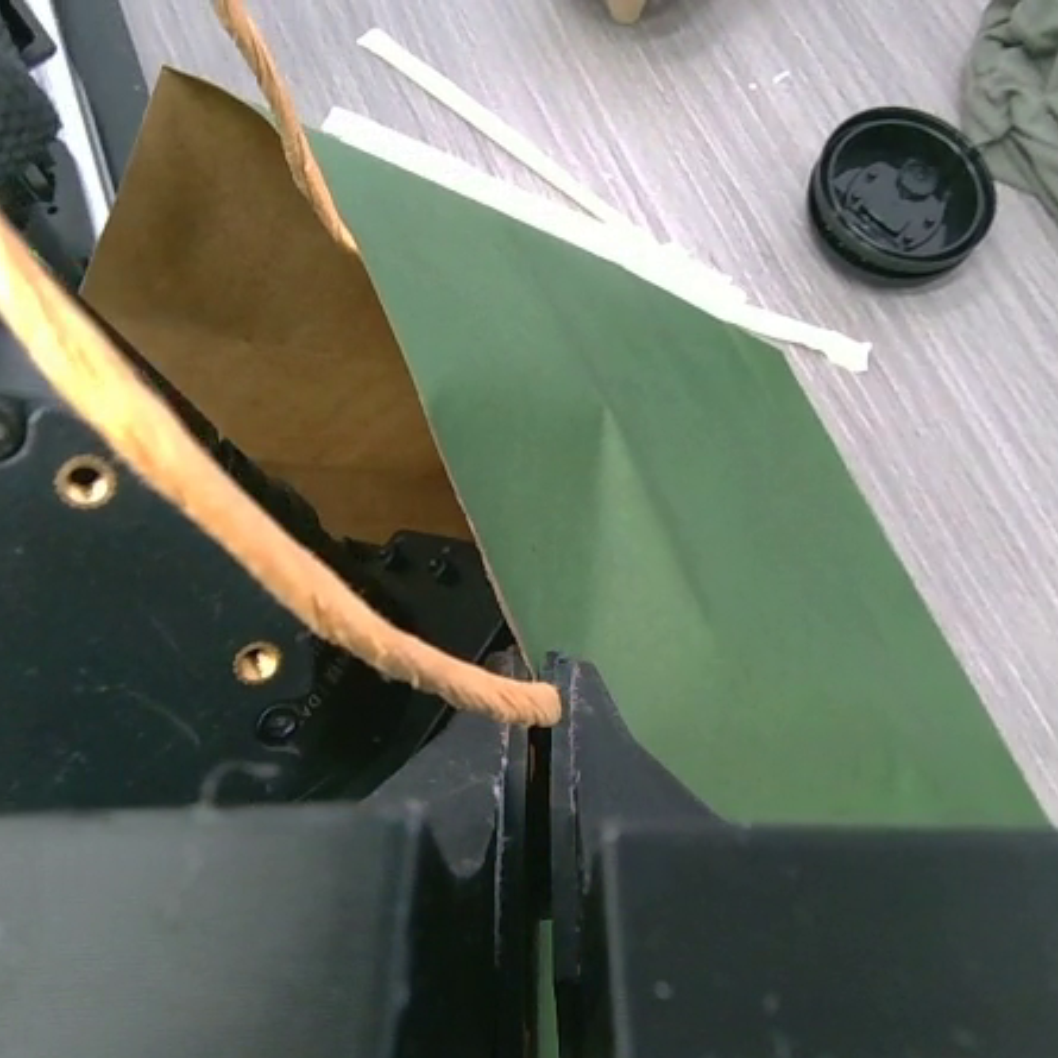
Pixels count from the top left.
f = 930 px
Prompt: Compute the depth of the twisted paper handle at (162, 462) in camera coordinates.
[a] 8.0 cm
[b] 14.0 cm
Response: [a]

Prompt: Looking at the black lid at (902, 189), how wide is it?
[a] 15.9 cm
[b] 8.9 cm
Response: [b]

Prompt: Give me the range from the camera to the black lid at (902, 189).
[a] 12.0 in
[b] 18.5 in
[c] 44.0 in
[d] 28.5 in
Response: [b]

